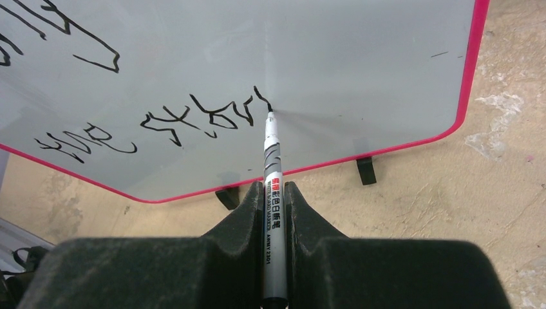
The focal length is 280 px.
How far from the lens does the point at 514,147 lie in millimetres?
231

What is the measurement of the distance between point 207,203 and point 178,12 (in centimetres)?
24.7

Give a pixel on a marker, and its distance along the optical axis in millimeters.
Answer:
(273,167), 152 millimeters

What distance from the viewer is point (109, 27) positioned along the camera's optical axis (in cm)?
14.0

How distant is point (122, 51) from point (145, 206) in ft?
0.913

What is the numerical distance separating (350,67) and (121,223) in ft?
1.252

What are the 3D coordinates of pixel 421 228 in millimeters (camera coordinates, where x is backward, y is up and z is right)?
(-251, -63, 130)

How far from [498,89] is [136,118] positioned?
299 mm

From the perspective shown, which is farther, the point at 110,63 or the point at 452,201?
the point at 452,201

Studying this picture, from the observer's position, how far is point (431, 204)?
9.84 inches

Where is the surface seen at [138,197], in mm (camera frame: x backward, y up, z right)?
(-330, -47, -165)

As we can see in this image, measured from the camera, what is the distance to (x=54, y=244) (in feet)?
1.472

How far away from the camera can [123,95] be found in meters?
0.182

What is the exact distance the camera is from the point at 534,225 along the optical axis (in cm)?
22.1

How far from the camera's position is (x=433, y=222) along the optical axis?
0.248 metres

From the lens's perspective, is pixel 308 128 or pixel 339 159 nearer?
pixel 308 128

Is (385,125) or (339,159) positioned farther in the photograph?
(339,159)

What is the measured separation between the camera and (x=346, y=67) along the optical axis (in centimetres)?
16.2
